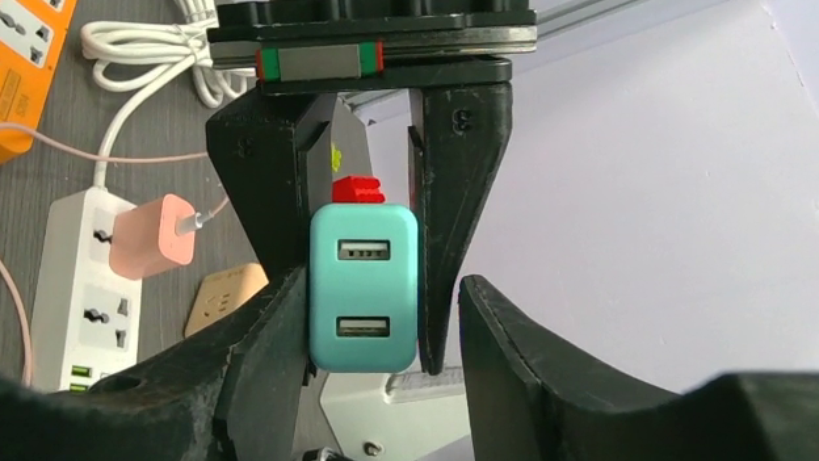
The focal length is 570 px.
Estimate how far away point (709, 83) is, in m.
0.760
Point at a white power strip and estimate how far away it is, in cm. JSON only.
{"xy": [87, 298], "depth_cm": 32.0}
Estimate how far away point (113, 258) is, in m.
0.341
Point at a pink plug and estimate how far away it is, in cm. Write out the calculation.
Location: (152, 229)
Edges: (111, 251), (205, 220)
Span in the image = √((205 − 111)² + (251 − 220)²) = 99 px
True span ≈ 6.2 cm
Distance from the camera = focal length × true span ÷ span in the image = 570 × 6.2 ÷ 99 = 35.7 cm
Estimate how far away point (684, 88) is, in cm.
77.1
